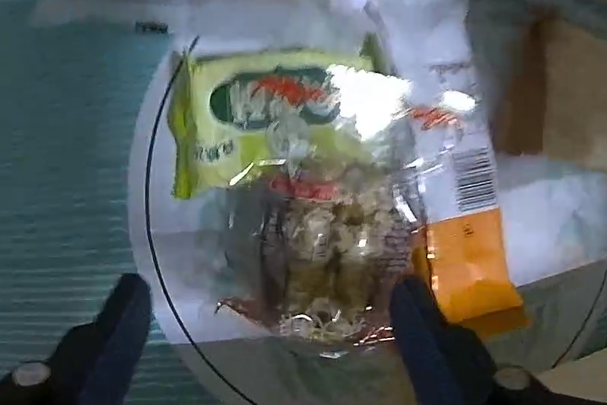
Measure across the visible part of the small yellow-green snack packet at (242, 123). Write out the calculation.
Actual size ≈ 5.0 cm
Edges: (170, 127), (335, 119)
Size in pixels = √((335 - 170)² + (127 - 119)²) = 165 px
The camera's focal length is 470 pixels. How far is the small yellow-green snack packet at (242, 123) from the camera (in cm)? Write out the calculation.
Depth = focal length · actual size / size in pixels = 470 · 5.0 / 165 = 14.2 cm
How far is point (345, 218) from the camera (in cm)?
12.8
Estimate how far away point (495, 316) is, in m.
0.13
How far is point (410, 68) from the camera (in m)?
0.14
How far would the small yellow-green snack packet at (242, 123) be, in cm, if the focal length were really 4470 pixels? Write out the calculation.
Depth = focal length · actual size / size in pixels = 4470 · 5.0 / 165 = 135.5 cm
